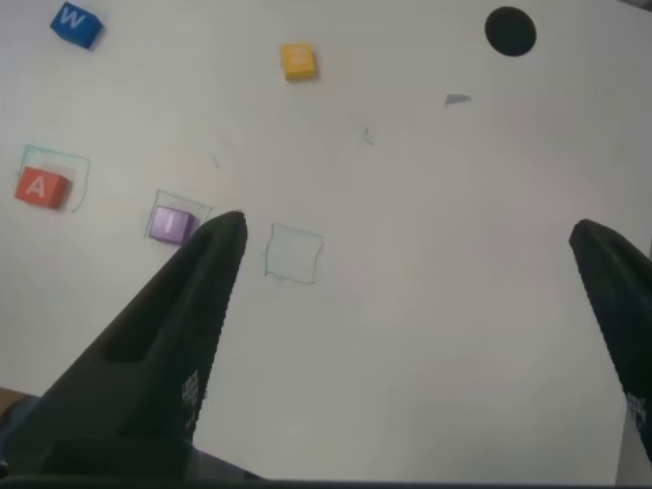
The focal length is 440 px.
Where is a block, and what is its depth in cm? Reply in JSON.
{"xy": [41, 189], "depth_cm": 38.2}
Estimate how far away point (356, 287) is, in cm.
42.3
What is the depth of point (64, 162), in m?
0.402
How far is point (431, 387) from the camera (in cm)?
41.9
